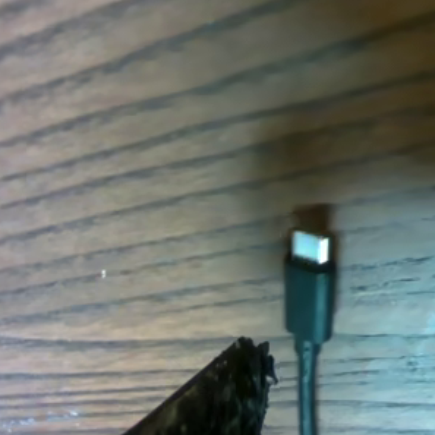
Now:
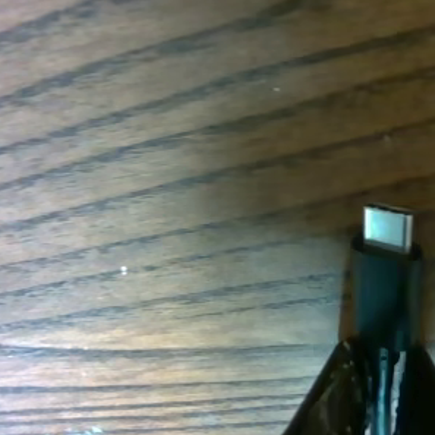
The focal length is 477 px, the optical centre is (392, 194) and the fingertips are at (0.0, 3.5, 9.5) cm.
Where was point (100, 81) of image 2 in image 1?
[93, 127]
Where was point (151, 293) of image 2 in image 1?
[125, 293]
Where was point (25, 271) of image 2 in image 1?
[24, 274]
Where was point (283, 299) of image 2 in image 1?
[231, 298]
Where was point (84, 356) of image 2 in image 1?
[67, 347]
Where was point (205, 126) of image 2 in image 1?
[170, 163]
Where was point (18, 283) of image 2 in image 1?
[17, 284]
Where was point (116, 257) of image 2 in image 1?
[98, 262]
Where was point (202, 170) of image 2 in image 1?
[167, 195]
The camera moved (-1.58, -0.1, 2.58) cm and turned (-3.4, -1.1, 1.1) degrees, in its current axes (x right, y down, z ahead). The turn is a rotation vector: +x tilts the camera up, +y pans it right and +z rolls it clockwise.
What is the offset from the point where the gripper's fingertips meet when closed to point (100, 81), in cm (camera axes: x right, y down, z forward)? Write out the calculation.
Same point in image 1: (93, 127)
Lens distortion: small
With the camera's turn undone = (93, 127) rotated by (3.4, 1.1, -1.1) degrees = (101, 105)
Disparity in y = 105 - 81 = 24 px
Pixels from centre = 105 - 194 = -89 px
Depth = (focal length × move down - pixels from centre × move ahead) / disparity = (477 × (-0.1) - (-89) × 2.58) / 24 = (-47.7 - (-229.62)) / 24 = 181.92 / 24 = 7.6 cm
Right of the camera = (x - centre x) × depth / focal length = (100 - 392) × 7.6 / 477 = -4.7 cm
Down from the camera = (y - centre y) × depth / focal length = (81 - 194) × 7.6 / 477 = -1.8 cm
Offset = (right, down, depth) - fingertips = (-4.7, -1.8, 7.6) - (0.0, 3.5, 9.5) = (-4.7, -5.3, -1.9) cm
Would closing now pinch that exact spot? no
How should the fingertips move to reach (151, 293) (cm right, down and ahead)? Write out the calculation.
Same point in image 1: (125, 293)
Lens distortion: small
With the camera's turn undone = (125, 293) rotated by (3.4, 1.1, -1.1) degrees = (141, 268)
Disparity in y = 268 - 293 = -25 px
Pixels from centre = 268 - 194 = 74 px
Depth = (focal length × move down - pixels from centre × move ahead) / disparity = (477 × (-0.1) - 74 × 2.58) / (-25) = (-47.7 - 190.92) / (-25) = -238.62 / (-25) = 9.5 cm
Right of the camera = (x - centre x) × depth / focal length = (151 - 392) × 9.5 / 477 = -4.8 cm
Down from the camera = (y - centre y) × depth / focal length = (293 - 194) × 9.5 / 477 = 2.0 cm
Offset = (right, down, depth) - fingertips = (-4.8, 2.0, 9.5) - (0.0, 3.5, 9.5) = (-4.8, -1.5, 0.0) cm
Would closing now pinch that exact spot? maybe
